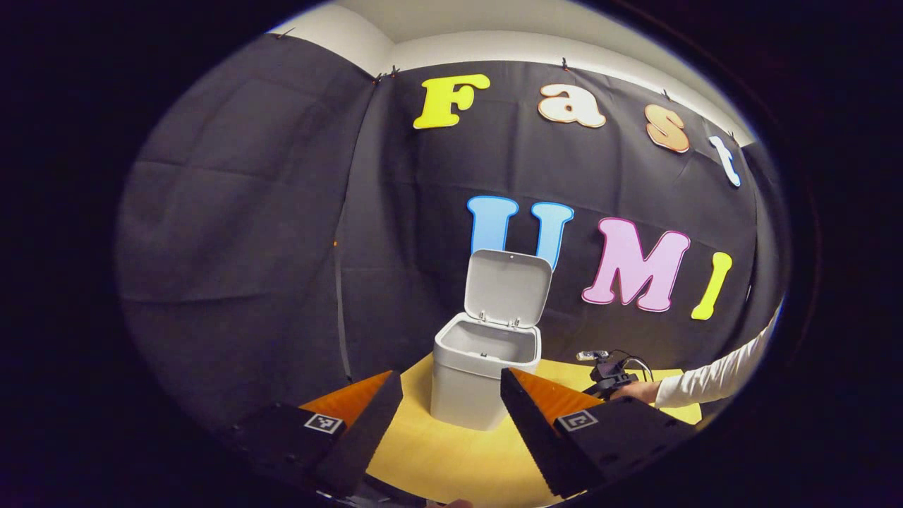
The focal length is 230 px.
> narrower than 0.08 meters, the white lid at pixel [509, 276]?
no
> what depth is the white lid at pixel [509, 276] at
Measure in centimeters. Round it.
about 50 centimeters
